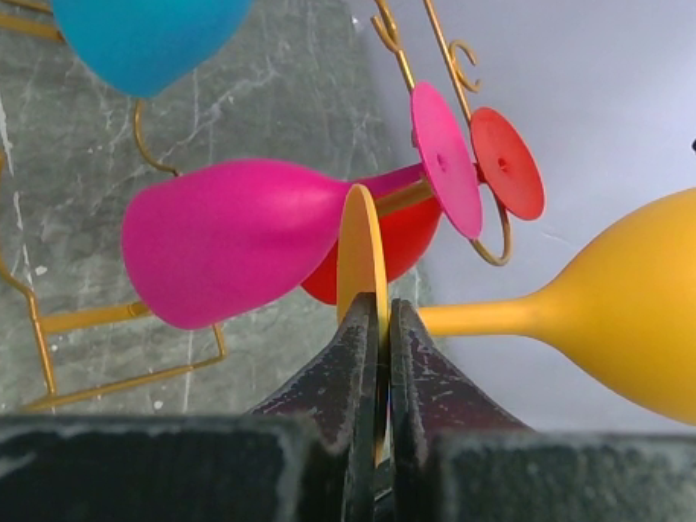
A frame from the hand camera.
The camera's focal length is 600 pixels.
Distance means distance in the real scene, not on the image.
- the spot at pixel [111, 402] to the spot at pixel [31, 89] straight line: 10.5 inches
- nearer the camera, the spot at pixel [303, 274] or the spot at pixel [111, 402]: The spot at pixel [303, 274]
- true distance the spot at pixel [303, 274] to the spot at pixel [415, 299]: 23.4 inches
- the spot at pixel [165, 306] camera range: 12.4 inches
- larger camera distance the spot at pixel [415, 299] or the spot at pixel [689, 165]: The spot at pixel [415, 299]
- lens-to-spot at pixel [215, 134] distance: 25.9 inches
